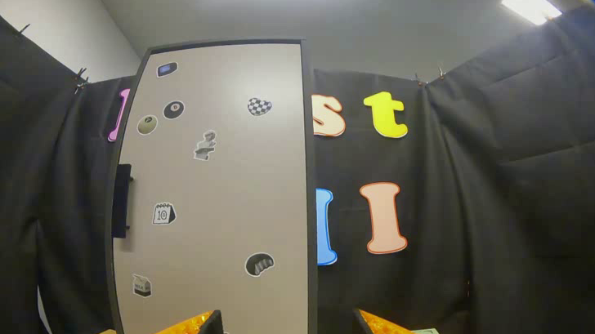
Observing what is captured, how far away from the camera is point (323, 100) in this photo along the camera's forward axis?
115.6cm

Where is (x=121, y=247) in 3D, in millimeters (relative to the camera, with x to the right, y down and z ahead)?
(-319, 153, 371)

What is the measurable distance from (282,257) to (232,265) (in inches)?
3.29

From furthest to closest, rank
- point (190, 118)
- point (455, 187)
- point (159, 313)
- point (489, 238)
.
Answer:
point (455, 187)
point (489, 238)
point (190, 118)
point (159, 313)

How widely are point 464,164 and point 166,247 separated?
912mm

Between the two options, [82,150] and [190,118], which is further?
[82,150]

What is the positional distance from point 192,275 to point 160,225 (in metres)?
0.11

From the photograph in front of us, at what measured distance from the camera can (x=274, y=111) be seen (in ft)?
1.55

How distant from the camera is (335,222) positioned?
997mm

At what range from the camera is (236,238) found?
39.7cm

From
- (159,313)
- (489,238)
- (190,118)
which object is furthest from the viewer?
(489,238)

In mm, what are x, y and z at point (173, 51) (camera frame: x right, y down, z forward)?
(-291, -333, 528)

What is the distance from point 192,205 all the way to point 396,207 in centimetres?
85.2

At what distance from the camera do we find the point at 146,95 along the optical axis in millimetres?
482

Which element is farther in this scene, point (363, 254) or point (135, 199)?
point (363, 254)

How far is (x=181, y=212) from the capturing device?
405 millimetres

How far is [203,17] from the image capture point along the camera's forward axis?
1.96m

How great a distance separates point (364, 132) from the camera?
112.6cm

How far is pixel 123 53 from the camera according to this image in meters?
2.05

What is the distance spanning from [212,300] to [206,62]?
21.32 inches

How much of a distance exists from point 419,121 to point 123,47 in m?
2.80

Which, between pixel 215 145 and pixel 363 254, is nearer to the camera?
pixel 215 145

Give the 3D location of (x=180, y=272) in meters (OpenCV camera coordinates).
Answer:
(-0.198, 0.194, 0.371)
